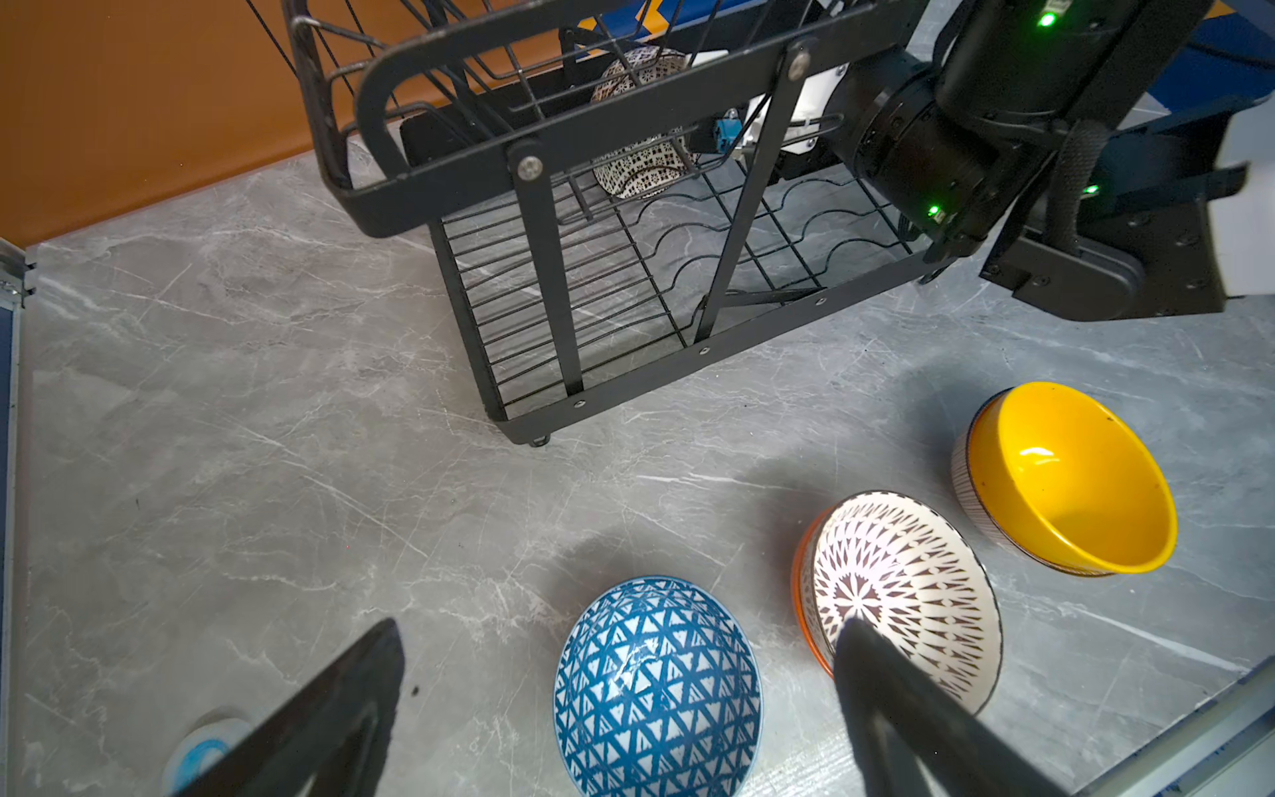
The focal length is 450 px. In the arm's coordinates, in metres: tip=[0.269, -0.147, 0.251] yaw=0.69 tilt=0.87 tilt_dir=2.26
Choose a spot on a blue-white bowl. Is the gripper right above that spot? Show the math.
Blue-white bowl: at (656, 689)
Where the gripper would land: (623, 609)
Gap right in the picture ≈ 0.021 m
Gap up in the picture ≈ -0.045 m
Picture right, in the arm's axes = (cos(yaw), sin(yaw)) = (cos(0.69), sin(0.69)) = (0.771, 0.637)
Picture up, in the arm's axes = (-sin(yaw), cos(yaw)) = (-0.637, 0.771)
Move = gap right · picture right + gap up · picture up = 0.021 · (0.771, 0.637) + (-0.045) · (-0.637, 0.771) = (0.045, -0.021) m
Goal = tip + move = (0.269, -0.147) + (0.045, -0.021) = (0.314, -0.168) m
Distance to move = √(0.045² + (-0.021)²) = 0.050 m
Lined up (within 0.02 m)? 0.050 ≥ 0.02, so no
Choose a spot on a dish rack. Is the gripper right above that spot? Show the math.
Dish rack: at (621, 386)
Where the gripper would land: (623, 609)
Gap right in the picture ≈ -0.001 m
Gap up in the picture ≈ 0.133 m
Picture right, in the arm's axes = (cos(yaw), sin(yaw)) = (cos(0.69), sin(0.69)) = (0.771, 0.637)
Picture up, in the arm's axes = (-sin(yaw), cos(yaw)) = (-0.637, 0.771)
Move = gap right · picture right + gap up · picture up = -0.001 · (0.771, 0.637) + 0.133 · (-0.637, 0.771) = (-0.085, 0.102) m
Goal = tip + move = (0.269, -0.147) + (-0.085, 0.102) = (0.184, -0.045) m
Distance to move = √((-0.085)² + 0.102²) = 0.133 m
Lined up (within 0.02 m)? 0.133 ≥ 0.02, so no
